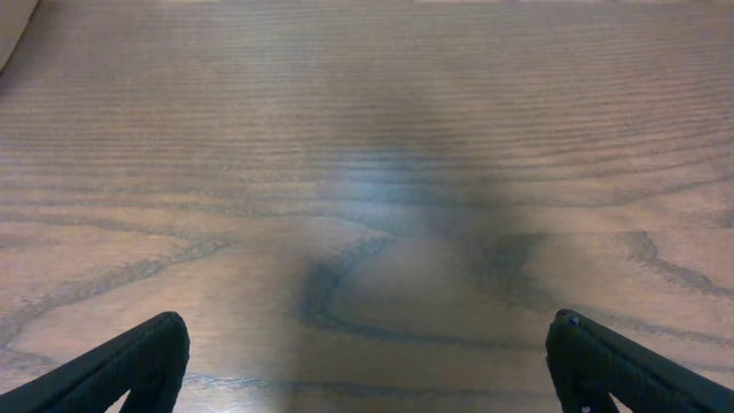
- i need the depth for the point at 318,273
In centimetres, please. Answer in JSON.
- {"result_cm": 18.1}
- Camera-wise, the point at 262,305 or the point at 44,154, which is closer? Answer in JSON.
- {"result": "point at 262,305"}
- Which is closest to the camera between the point at 478,293 and the point at 397,86? Answer in JSON.
- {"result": "point at 478,293"}
- Between the point at 267,145 and the point at 559,291, what's closest to the camera? Answer in JSON.
- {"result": "point at 559,291"}
